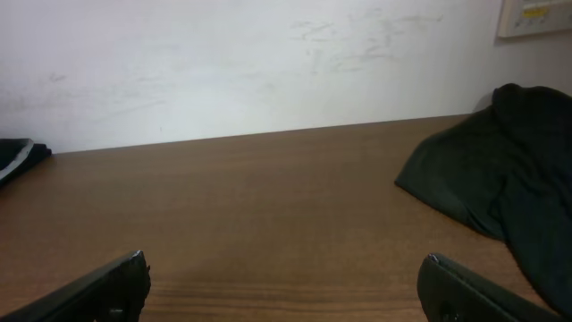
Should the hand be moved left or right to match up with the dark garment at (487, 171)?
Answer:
Right
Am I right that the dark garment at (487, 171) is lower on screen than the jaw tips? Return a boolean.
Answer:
False
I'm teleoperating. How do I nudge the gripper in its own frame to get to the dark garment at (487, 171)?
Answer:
11.1 in to the right, 4.3 in down, 11.3 in forward
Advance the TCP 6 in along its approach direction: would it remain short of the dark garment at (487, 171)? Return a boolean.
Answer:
True
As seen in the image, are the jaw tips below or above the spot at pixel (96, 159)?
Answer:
Below
